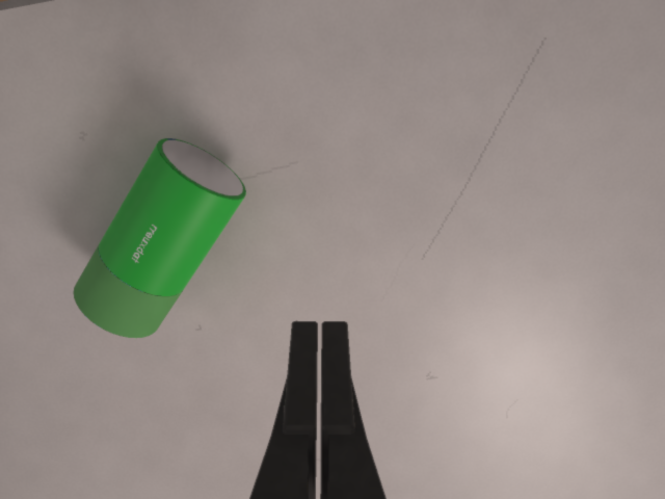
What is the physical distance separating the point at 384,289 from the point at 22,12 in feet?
0.41

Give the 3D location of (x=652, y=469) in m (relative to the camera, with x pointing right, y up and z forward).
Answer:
(0.119, -0.082, 0.230)

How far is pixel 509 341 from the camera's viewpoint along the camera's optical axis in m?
0.20

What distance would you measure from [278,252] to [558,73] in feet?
0.30

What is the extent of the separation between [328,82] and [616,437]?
16.3 centimetres

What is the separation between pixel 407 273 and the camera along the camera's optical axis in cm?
19.1

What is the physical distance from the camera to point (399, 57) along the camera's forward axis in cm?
16.4

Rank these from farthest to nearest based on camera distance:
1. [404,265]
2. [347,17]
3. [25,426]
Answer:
[25,426] → [404,265] → [347,17]

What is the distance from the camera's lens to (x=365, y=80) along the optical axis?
0.17m

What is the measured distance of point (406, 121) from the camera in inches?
6.73

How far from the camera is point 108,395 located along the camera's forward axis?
20.7 cm

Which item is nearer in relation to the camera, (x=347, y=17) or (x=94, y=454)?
(x=347, y=17)

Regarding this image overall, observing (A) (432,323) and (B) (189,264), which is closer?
(B) (189,264)

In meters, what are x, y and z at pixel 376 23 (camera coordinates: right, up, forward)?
(0.011, 0.058, 0.160)

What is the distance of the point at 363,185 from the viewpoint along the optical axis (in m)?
0.18

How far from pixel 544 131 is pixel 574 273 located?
0.157 ft

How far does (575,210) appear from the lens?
0.18 m

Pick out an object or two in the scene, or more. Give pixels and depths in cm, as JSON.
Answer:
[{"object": "battery", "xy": [158, 238], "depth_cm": 15.5}]
